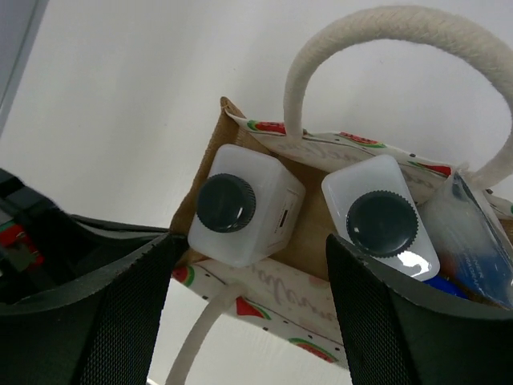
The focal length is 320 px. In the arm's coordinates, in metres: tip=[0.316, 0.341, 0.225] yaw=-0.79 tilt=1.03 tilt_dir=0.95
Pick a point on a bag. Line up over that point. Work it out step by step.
Bag: at (287, 301)
Where the gripper would land: (300, 238)
Offset right in the image ≈ 0.000 m
Offset up in the image ≈ -0.051 m
Image right, in the arm's axes = (cos(yaw), sin(yaw)) = (cos(-0.79), sin(-0.79)) = (0.704, -0.710)
Image up, in the arm's axes = (-sin(yaw), cos(yaw)) = (0.710, 0.704)
Move = offset right × image right + offset up × image up = 0.000 × (0.704, -0.710) + (-0.051) × (0.710, 0.704) = (-0.036, -0.036) m
New position = tip + move = (0.316, 0.341) + (-0.036, -0.036) = (0.280, 0.305) m
Distance to move = √((-0.036)² + (-0.036)²) = 0.051 m
Already lined up (within 0.02 m)? 0.051 ≥ 0.02, so no
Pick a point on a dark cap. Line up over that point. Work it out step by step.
Dark cap: at (227, 202)
Where the gripper would land: (300, 238)
Offset right in the image ≈ -0.020 m
Offset up in the image ≈ 0.020 m
Image right, in the arm's axes = (cos(yaw), sin(yaw)) = (cos(-0.79), sin(-0.79)) = (0.704, -0.710)
Image up, in the arm's axes = (-sin(yaw), cos(yaw)) = (0.710, 0.704)
Move = offset right × image right + offset up × image up = -0.020 × (0.704, -0.710) + 0.020 × (0.710, 0.704) = (0.000, 0.028) m
New position = tip + move = (0.316, 0.341) + (0.000, 0.028) = (0.316, 0.369) m
Distance to move = √(0.000² + 0.028²) = 0.028 m
Already lined up (within 0.02 m)? 0.028 ≥ 0.02, so no
